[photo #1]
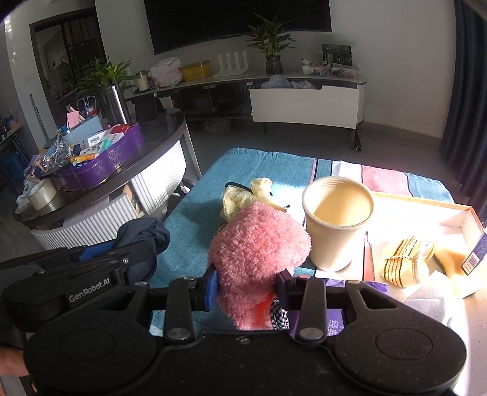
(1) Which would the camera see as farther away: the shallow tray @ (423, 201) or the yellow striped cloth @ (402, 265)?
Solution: the shallow tray
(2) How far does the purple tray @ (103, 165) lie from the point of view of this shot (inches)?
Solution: 17.1 inches
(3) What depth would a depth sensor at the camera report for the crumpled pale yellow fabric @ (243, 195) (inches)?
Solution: 13.0 inches
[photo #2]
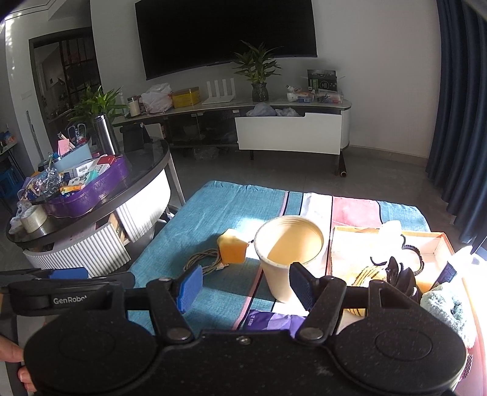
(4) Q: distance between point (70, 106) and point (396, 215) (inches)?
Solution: 170.4 inches
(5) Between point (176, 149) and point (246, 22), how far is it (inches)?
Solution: 44.6 inches
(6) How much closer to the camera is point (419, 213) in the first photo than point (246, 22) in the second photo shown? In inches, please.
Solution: 31.1 inches
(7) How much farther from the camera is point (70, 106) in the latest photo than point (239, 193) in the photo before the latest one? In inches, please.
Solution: 90.8 inches
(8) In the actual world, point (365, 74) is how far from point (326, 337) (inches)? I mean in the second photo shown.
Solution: 63.4 inches
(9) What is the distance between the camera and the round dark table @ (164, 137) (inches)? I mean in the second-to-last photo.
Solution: 23.1 inches
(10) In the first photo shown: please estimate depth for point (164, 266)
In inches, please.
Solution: 12.7 inches
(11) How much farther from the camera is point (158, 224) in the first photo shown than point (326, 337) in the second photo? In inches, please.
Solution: 6.2 inches
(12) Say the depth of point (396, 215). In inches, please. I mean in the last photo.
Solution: 16.4 inches
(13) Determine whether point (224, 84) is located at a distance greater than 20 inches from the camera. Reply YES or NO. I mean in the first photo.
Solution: YES
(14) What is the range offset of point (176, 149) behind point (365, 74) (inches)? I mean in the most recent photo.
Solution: 25.1 inches
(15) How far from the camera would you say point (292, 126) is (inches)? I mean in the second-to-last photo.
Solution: 60.1 inches
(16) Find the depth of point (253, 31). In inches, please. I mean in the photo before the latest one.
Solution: 40.0 inches
